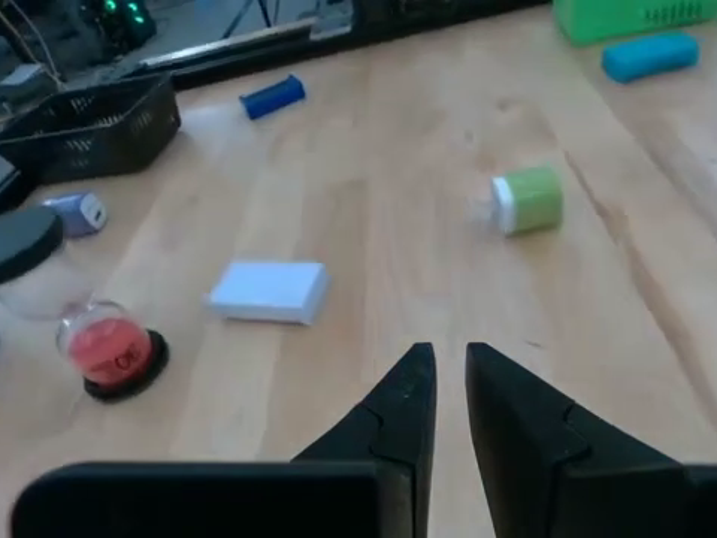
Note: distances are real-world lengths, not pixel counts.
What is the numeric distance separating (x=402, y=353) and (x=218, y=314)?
11.9 centimetres

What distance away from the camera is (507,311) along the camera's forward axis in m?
0.236

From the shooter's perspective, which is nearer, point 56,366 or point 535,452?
point 535,452

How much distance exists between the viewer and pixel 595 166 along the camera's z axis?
0.980ft

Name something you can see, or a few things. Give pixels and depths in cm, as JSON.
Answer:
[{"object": "red sand timer", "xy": [109, 351], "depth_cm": 25.5}, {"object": "white block", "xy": [268, 292], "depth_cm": 27.1}]

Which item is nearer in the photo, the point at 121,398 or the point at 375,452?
the point at 375,452

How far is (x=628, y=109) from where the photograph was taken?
33.5 cm

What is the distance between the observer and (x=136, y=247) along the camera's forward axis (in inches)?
14.83

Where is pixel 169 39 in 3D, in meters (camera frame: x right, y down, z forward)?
(-1.470, -1.797, 3.931)

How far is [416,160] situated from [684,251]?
0.631ft

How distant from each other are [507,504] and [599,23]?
0.463 meters

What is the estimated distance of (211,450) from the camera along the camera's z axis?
0.743ft

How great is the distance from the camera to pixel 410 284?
0.268 m

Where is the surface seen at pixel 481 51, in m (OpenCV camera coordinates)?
(0.123, -0.216, 0.473)

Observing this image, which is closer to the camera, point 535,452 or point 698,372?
point 535,452

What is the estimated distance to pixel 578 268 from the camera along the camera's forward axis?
9.55 inches

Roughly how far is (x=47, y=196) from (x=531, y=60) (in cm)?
47.5

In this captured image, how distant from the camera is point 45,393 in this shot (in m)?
0.286
